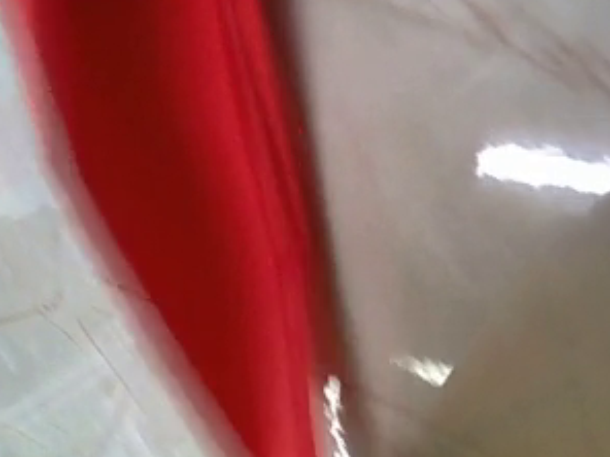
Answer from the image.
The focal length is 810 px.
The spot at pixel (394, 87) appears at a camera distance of sixty-six millimetres.
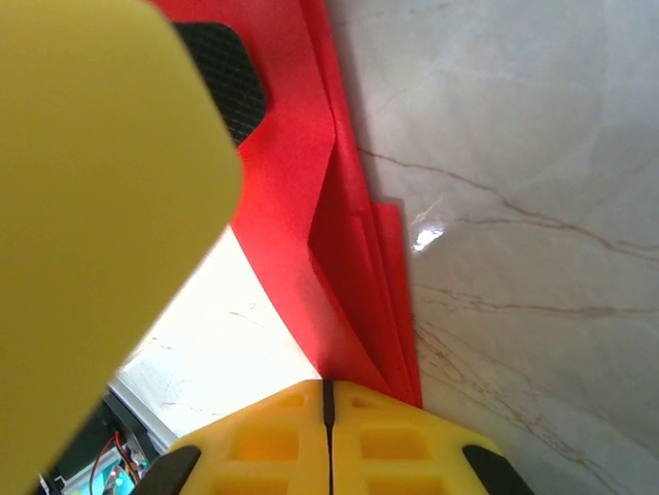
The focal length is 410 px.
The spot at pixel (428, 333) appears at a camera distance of sixty-seven millimetres.
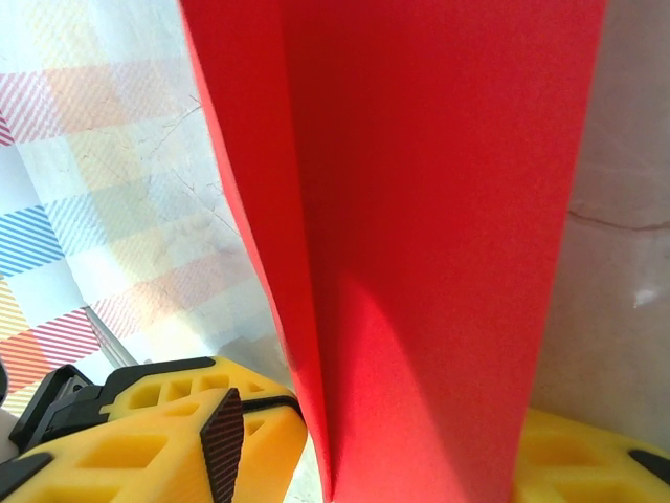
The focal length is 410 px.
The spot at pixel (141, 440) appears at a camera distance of seventy millimetres.
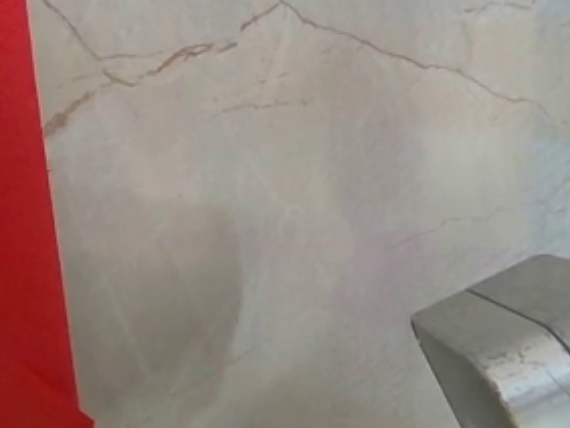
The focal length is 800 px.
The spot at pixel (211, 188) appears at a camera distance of one hundred sixteen millimetres.
